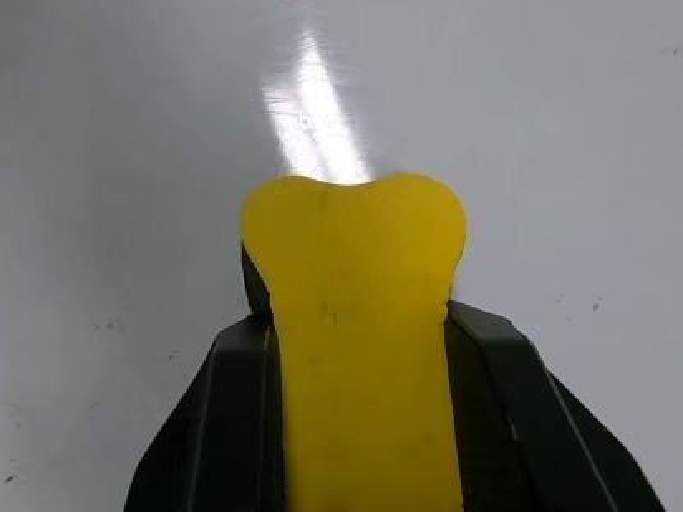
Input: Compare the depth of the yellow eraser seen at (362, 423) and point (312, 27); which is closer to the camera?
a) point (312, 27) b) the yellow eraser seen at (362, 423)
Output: b
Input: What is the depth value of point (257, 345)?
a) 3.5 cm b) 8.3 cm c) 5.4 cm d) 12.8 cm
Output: b
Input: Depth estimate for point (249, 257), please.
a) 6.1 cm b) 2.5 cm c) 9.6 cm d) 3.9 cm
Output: c
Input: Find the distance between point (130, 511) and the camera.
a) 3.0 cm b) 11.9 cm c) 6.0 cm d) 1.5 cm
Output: c
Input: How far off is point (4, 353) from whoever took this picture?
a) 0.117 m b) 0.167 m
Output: a
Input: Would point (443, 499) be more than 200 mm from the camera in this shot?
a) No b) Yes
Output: a
